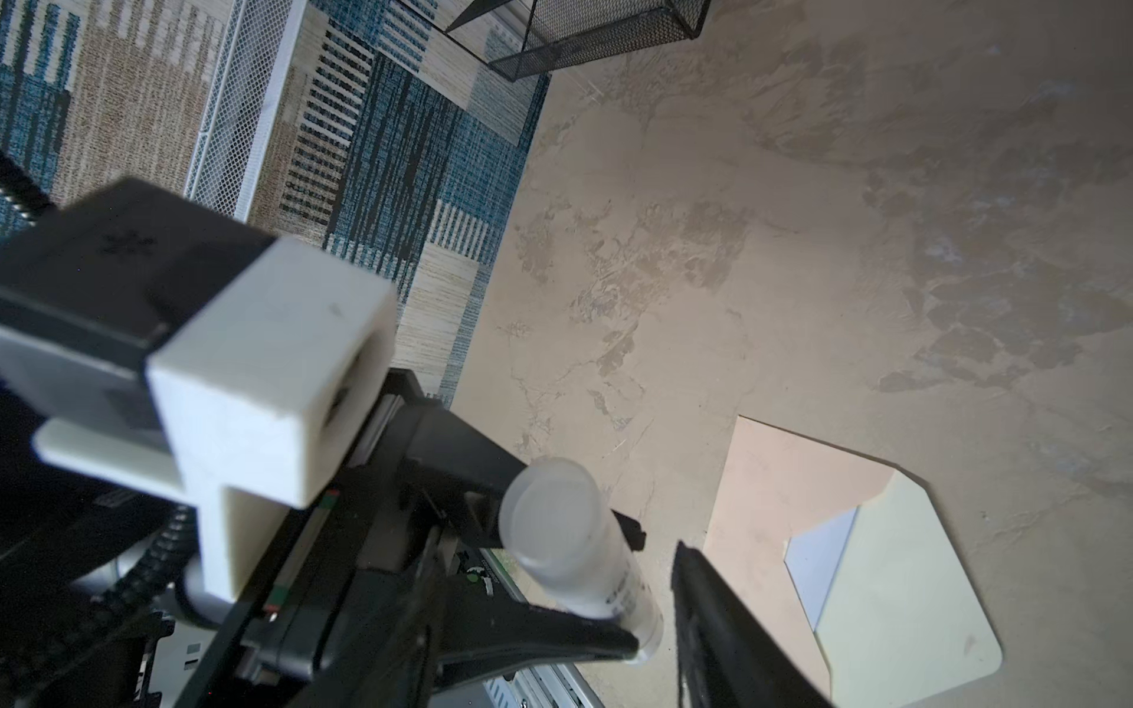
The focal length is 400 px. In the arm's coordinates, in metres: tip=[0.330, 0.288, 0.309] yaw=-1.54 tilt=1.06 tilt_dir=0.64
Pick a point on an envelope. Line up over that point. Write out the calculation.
Envelope: at (791, 484)
Going straight down, the gripper lands at: (596, 569)
Error right in the picture ≈ -0.030 m (measured parallel to the ground, though from here the point appears right of the landing spot)
Error up in the picture ≈ 0.025 m
Picture right, in the arm's axes = (cos(yaw), sin(yaw)) = (cos(-1.54), sin(-1.54)) = (0.031, -1.000)
Picture up, in the arm's axes = (-sin(yaw), cos(yaw)) = (1.000, 0.031)
Move = error right × picture right + error up × picture up = -0.030 × (0.031, -1.000) + 0.025 × (1.000, 0.031) = (0.024, 0.031) m
Target = tip + move = (0.330, 0.288) + (0.024, 0.031) = (0.354, 0.319) m
Distance to move = √(0.024² + 0.031²) = 0.039 m
Lined up before the move (within 0.02 m)? 0.039 ≥ 0.02, so no
